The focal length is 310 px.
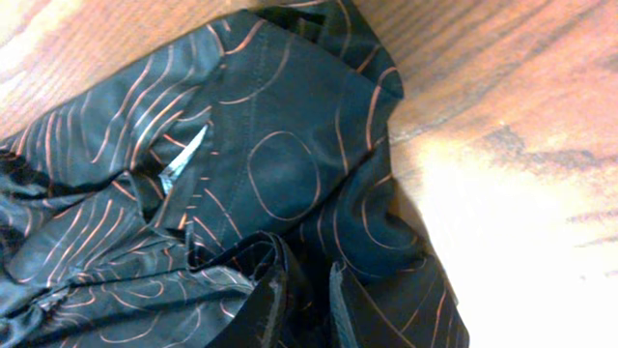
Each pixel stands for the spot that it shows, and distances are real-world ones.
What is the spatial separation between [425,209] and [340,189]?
0.151 ft

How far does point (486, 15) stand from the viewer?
13.6cm

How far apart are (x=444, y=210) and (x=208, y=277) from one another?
0.14m

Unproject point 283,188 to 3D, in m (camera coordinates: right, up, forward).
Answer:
(-0.012, -0.008, 0.162)

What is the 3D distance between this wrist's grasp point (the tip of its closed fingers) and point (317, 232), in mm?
71

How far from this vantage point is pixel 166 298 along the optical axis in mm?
213

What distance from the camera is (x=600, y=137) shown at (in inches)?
5.31

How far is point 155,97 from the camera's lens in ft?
0.61

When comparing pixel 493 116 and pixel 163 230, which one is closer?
pixel 493 116

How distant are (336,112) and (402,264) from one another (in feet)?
0.28

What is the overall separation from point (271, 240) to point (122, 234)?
11.4 centimetres

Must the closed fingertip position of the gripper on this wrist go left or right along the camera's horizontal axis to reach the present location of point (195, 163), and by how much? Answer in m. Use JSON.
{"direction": "left", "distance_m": 0.063}

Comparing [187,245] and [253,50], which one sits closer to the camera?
[253,50]

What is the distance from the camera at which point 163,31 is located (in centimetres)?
18.2

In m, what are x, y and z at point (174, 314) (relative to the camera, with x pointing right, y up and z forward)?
(-0.091, -0.098, 0.214)

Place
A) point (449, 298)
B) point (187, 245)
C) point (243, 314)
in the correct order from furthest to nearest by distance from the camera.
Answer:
point (187, 245), point (449, 298), point (243, 314)

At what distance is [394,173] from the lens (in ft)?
0.54

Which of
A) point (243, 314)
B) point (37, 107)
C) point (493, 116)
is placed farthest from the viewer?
point (37, 107)

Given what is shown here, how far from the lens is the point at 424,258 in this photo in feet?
0.53

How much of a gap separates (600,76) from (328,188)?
0.410 ft

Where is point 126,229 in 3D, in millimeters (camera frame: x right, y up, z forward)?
(-120, -38, 208)

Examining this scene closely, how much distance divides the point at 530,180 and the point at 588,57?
2.19 inches

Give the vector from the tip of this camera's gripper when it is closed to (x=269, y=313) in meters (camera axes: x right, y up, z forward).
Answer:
(-0.008, 0.005, -0.028)

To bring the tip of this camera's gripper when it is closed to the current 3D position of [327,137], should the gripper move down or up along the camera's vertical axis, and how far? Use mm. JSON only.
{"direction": "up", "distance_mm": 52}

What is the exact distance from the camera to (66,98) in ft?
0.70

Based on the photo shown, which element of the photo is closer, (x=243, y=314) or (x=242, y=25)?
(x=243, y=314)

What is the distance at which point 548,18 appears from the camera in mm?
130
